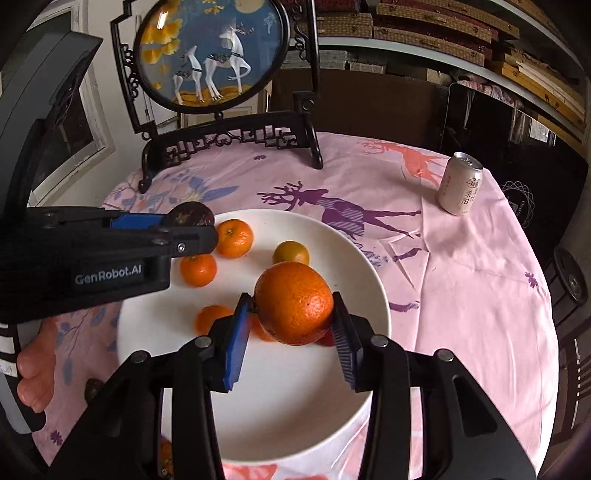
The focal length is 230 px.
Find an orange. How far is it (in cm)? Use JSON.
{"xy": [294, 302], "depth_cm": 9.8}
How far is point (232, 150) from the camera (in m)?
0.478
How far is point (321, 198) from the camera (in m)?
0.331
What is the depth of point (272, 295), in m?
0.102
